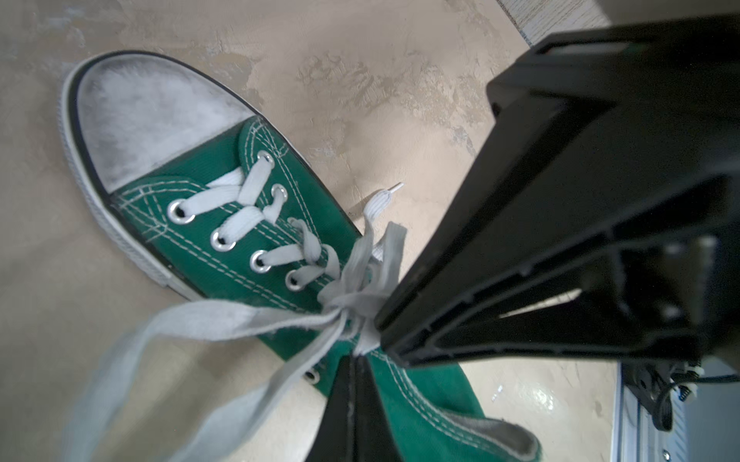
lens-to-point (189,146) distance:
0.11 metres
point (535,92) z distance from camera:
0.07 metres
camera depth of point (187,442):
0.11 metres
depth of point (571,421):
0.22 metres
